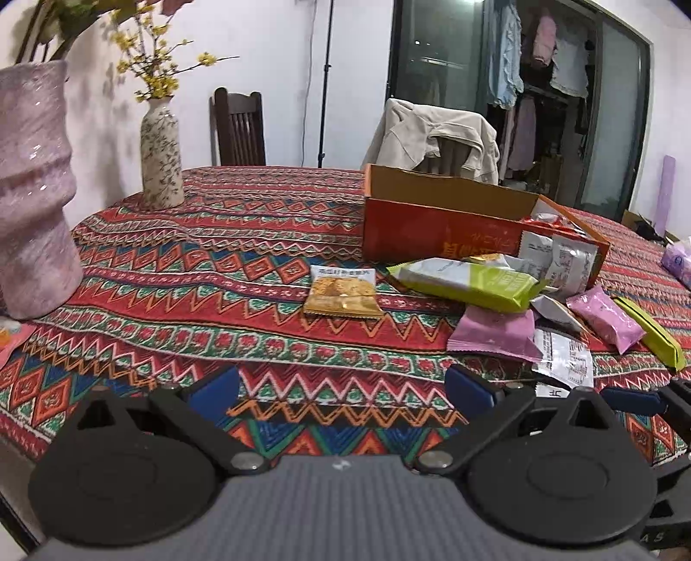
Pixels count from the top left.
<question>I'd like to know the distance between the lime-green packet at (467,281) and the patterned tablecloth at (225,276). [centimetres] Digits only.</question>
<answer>21.7</answer>
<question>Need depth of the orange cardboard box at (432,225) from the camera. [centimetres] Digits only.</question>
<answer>32.0</answer>
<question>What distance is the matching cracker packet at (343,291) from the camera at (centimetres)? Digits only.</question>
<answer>27.3</answer>
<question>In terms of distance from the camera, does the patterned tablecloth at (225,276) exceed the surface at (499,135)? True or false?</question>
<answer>false</answer>
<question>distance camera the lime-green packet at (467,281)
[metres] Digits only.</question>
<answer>0.255</answer>
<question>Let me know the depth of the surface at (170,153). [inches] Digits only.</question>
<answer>17.1</answer>
